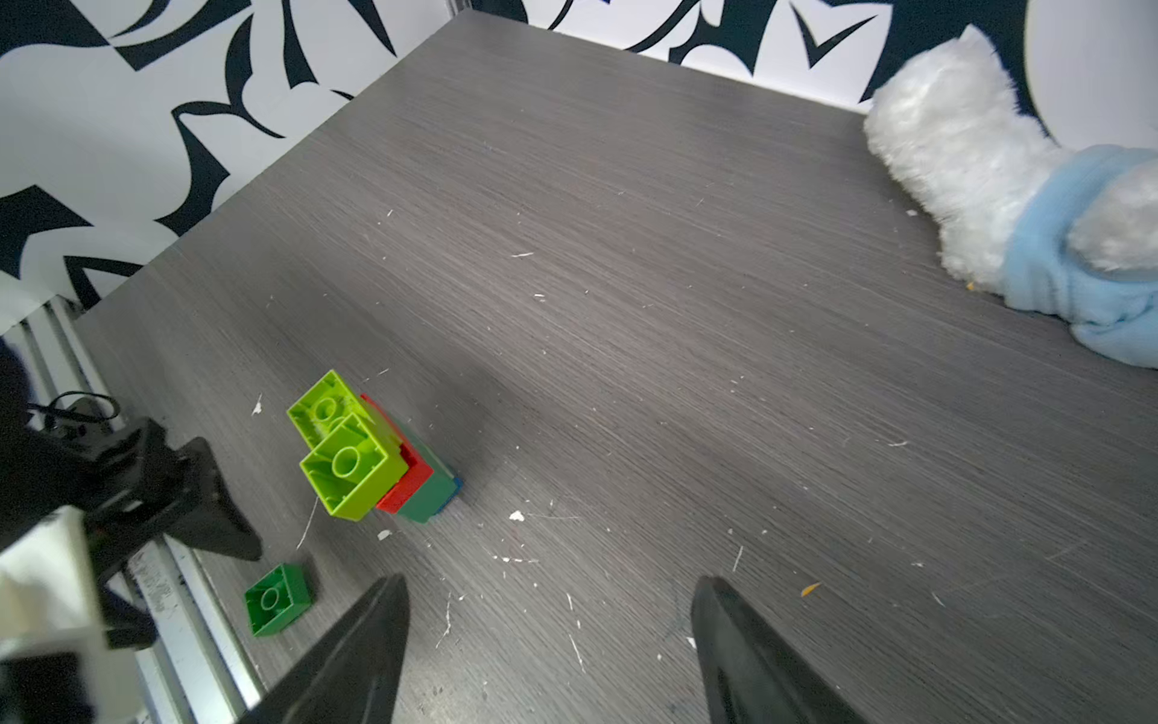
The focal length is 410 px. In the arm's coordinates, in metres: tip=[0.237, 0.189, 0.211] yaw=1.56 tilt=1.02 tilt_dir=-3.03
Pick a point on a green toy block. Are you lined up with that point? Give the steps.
Green toy block: pixel (369, 450)
Going straight down, the gripper lands at: (617, 616)
Gap right in the image ≈ -0.108 m
Gap up in the image ≈ 0.062 m
Image right, in the arm's axes = (cos(yaw), sin(yaw)) = (cos(1.56), sin(1.56)) = (0.011, 1.000)
Image up, in the arm's axes = (-sin(yaw), cos(yaw)) = (-1.000, 0.011)
Move = gap right * image right + gap up * image up = -0.108 * (0.011, 1.000) + 0.062 * (-1.000, 0.011) = (-0.063, -0.107) m
Goal = tip + move = (0.237, 0.189) + (-0.063, -0.107) = (0.174, 0.082) m
Length of the move = sqrt((-0.063)^2 + (-0.107)^2) = 0.124 m
Lined up (within 0.02 m)? 0.124 >= 0.02, so no
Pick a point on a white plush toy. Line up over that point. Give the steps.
White plush toy: pixel (1002, 207)
Going straight down, the gripper lands at: (617, 616)
Gap right in the image ≈ 0.271 m
Gap up in the image ≈ 0.218 m
Image right, in the arm's axes = (cos(yaw), sin(yaw)) = (cos(1.56), sin(1.56)) = (0.011, 1.000)
Image up, in the arm's axes = (-sin(yaw), cos(yaw)) = (-1.000, 0.011)
Move = gap right * image right + gap up * image up = 0.271 * (0.011, 1.000) + 0.218 * (-1.000, 0.011) = (-0.215, 0.273) m
Goal = tip + move = (0.237, 0.189) + (-0.215, 0.273) = (0.022, 0.462) m
Length of the move = sqrt((-0.215)^2 + 0.273^2) = 0.347 m
Lined up before moving (within 0.02 m)? 0.347 >= 0.02, so no
